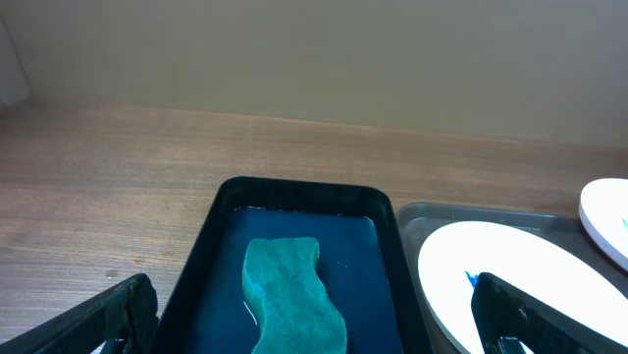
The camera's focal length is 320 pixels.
Q1. To keep away from the green sponge seen at column 297, row 315, should the gripper head left or head right?
A1. Right.

Q2. If the green sponge seen at column 297, row 315 had to go to where the tray seen at column 262, row 207 is, what would the move be in the camera's left/right, up/down and forward/back directions? (in cm)
A2. Left by 4.9 cm, up by 6.6 cm, forward by 13.8 cm.

